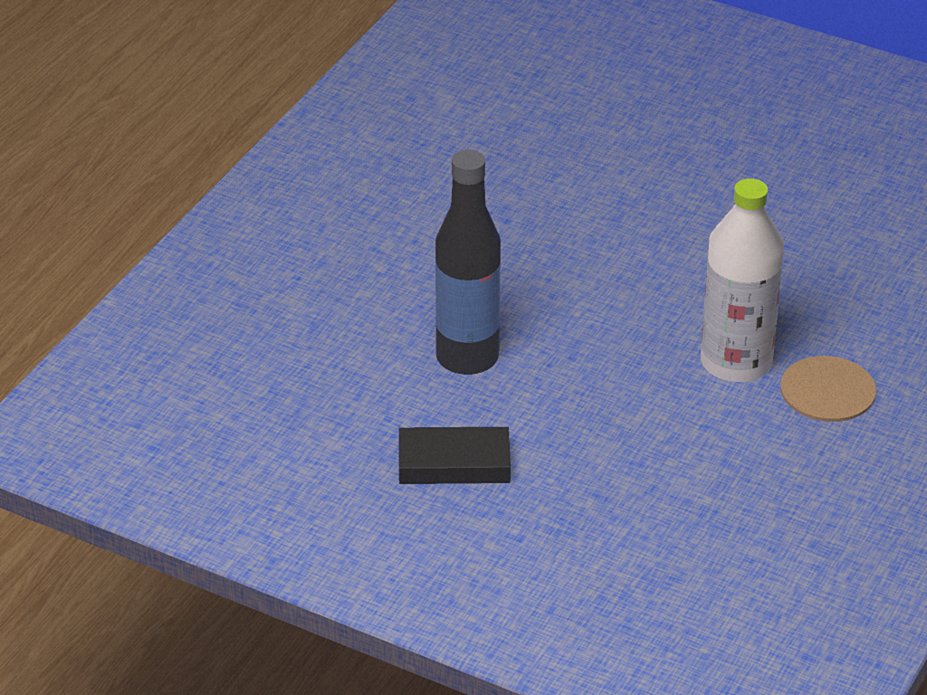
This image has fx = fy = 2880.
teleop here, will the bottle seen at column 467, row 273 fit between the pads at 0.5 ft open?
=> Yes
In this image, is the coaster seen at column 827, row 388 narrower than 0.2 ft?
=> No
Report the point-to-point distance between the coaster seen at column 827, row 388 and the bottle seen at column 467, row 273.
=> 1.2 ft
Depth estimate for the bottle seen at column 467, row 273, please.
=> 8.7 ft
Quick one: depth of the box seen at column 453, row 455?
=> 8.5 ft
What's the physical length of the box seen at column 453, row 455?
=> 0.3 ft
